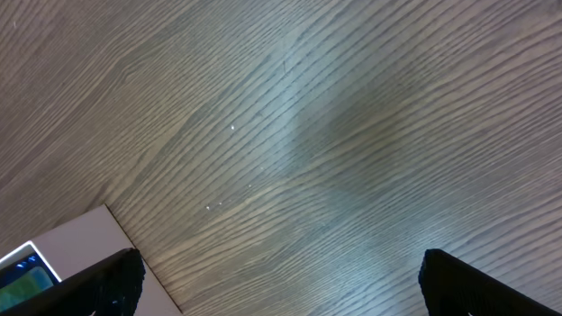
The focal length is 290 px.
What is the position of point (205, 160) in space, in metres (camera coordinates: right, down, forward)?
(-0.090, 0.003, 0.351)

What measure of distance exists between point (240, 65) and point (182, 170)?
0.476 feet

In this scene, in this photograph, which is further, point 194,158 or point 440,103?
point 194,158

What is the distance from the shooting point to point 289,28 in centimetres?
30.6

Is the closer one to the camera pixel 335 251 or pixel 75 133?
pixel 335 251

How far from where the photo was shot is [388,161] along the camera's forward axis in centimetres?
31.8

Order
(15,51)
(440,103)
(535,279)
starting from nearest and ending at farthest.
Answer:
(440,103) → (535,279) → (15,51)

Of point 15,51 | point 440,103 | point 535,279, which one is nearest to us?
point 440,103

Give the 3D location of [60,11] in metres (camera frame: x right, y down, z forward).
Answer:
(-0.262, -0.175, 0.341)

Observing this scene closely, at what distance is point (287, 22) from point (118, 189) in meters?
0.295

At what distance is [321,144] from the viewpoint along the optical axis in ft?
1.066

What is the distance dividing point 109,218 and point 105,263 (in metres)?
0.354

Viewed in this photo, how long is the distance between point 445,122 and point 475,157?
4.8 centimetres

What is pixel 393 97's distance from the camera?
0.304 metres

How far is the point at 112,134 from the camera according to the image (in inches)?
14.31

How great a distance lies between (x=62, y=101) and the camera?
0.365m

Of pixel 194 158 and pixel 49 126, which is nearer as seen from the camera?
pixel 194 158

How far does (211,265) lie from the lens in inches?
14.92

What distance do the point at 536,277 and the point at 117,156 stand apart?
0.506 m

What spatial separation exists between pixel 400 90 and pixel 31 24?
0.441m

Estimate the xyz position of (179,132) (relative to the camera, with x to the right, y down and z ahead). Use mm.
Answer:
(-121, -30, 349)

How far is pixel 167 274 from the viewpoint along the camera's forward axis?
0.393m

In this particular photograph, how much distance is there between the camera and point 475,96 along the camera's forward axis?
29.2 cm
